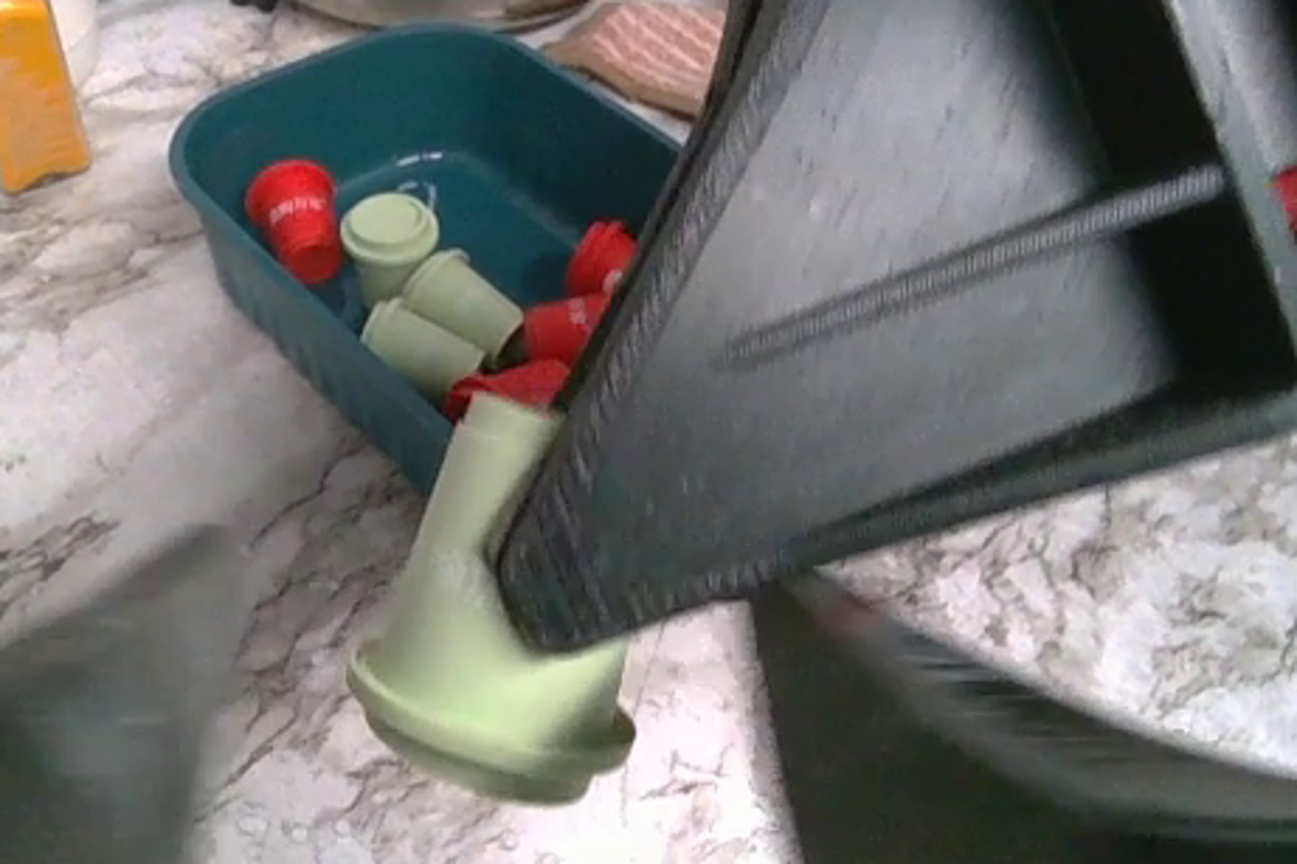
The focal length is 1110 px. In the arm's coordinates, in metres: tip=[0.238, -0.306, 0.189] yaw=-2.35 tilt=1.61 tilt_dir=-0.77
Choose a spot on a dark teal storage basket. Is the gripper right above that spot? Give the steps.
Dark teal storage basket: pixel (451, 111)
Where the gripper would land: (450, 550)
Gap right in the image ≈ -0.006 m
Gap up in the image ≈ 0.346 m
Image right, in the arm's axes = (cos(yaw), sin(yaw)) = (cos(-2.35), sin(-2.35)) = (-0.703, -0.711)
Image up, in the arm's axes = (-sin(yaw), cos(yaw)) = (0.711, -0.703)
Move = gap right · image right + gap up · image up = -0.006 · (-0.703, -0.711) + 0.346 · (0.711, -0.703) = (0.250, -0.239) m
Target = tip + move = (0.238, -0.306) + (0.250, -0.239) = (0.488, -0.545) m
Distance to move = √(0.250² + (-0.239)²) = 0.346 m
Lined up (within 0.02 m)? 0.346 ≥ 0.02, so no
